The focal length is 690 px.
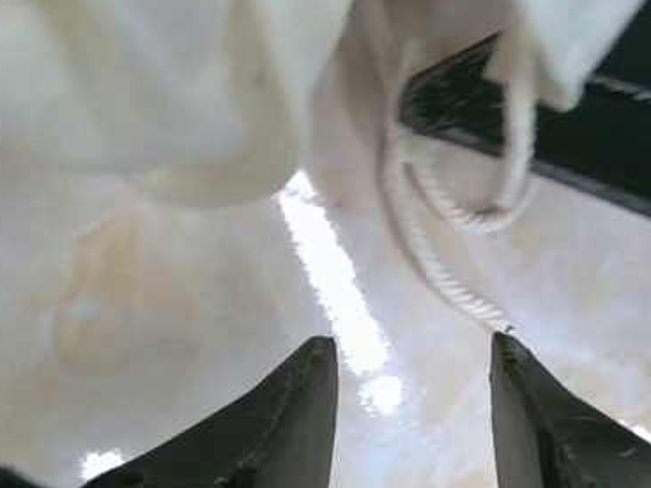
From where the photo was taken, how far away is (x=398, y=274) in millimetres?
217

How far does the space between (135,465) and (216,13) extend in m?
0.056

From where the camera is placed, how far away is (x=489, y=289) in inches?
9.08

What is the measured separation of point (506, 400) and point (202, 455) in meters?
0.051

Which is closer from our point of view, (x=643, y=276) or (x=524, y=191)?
(x=524, y=191)

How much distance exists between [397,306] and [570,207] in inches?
3.06

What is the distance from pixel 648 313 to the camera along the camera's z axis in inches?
10.26

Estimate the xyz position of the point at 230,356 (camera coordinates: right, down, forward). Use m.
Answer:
(-0.026, 0.032, 0.198)

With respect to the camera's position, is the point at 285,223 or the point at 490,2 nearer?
the point at 285,223

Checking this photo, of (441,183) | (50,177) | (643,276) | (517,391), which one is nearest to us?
(517,391)

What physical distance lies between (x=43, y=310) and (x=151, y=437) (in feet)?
0.144

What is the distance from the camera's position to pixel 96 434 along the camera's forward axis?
0.186m

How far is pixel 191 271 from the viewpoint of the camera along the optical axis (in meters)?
0.193

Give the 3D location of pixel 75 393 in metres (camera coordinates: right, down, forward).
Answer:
(-0.063, 0.038, 0.183)

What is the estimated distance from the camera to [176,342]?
192 millimetres

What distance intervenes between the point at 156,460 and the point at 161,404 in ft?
0.365

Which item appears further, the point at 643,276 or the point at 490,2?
the point at 643,276

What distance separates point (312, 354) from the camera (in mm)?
129

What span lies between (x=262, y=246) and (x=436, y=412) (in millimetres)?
81

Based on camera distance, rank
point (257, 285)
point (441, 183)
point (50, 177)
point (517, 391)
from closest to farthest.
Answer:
point (517, 391)
point (50, 177)
point (257, 285)
point (441, 183)

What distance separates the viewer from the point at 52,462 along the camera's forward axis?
0.597 feet

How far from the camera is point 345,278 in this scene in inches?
8.28

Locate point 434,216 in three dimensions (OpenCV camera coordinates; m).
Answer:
(0.035, -0.009, 0.221)
